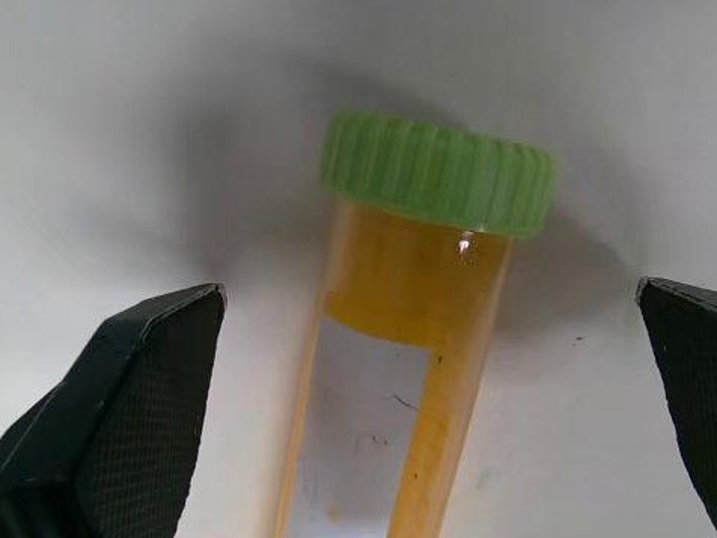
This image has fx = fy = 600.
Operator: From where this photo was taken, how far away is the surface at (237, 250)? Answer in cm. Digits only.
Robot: 11.2
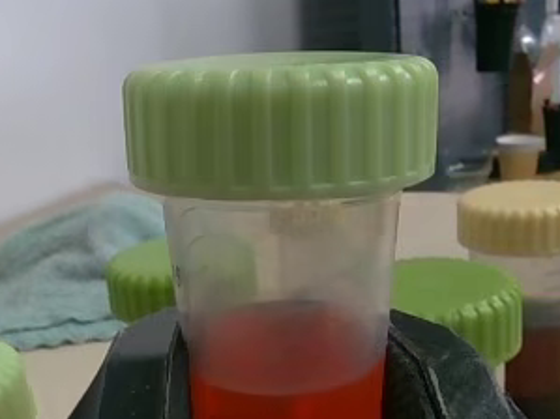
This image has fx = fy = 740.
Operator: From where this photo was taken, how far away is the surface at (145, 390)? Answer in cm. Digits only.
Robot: 7.2
